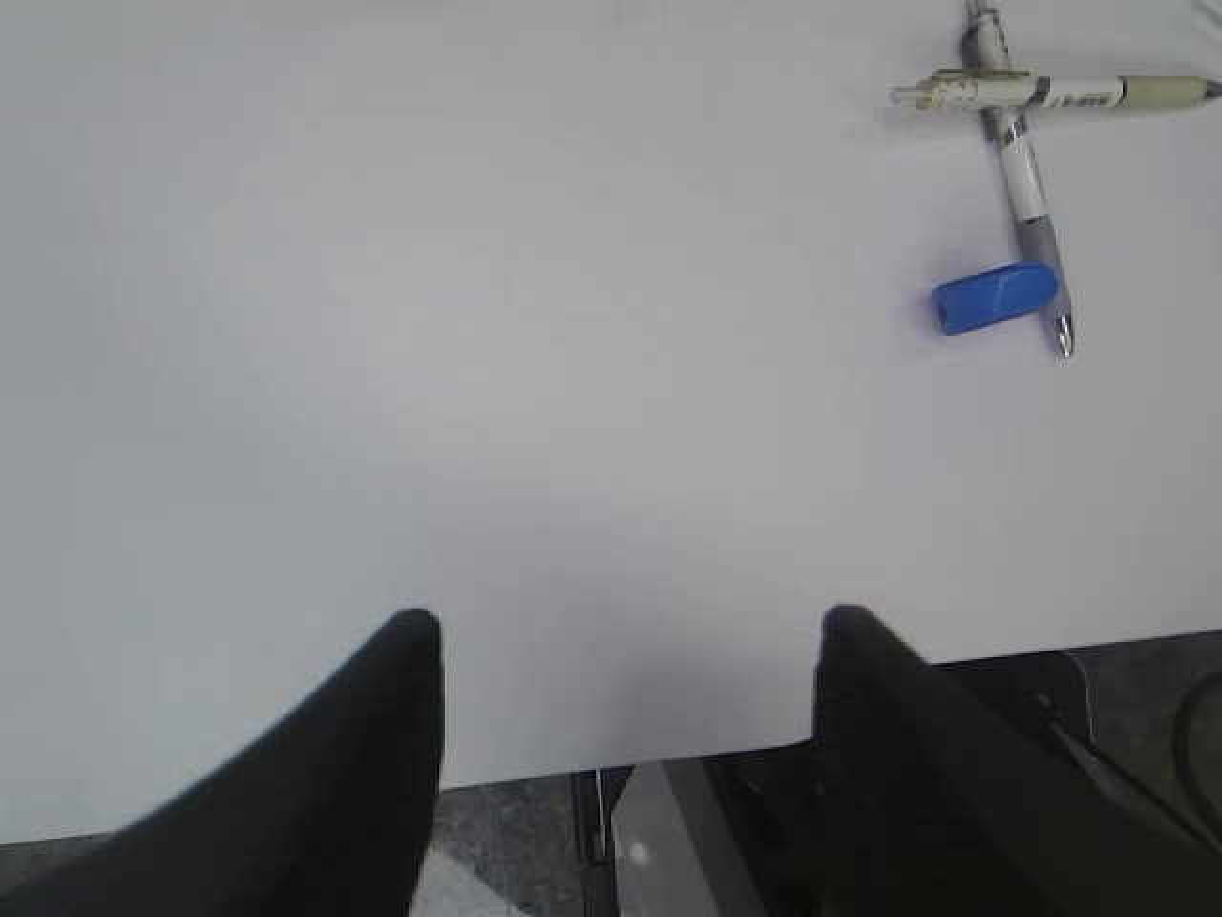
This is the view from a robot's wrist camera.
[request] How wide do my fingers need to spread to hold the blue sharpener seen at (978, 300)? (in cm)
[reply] 1.8 centimeters.
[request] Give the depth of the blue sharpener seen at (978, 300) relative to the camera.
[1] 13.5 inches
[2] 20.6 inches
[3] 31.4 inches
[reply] [1] 13.5 inches
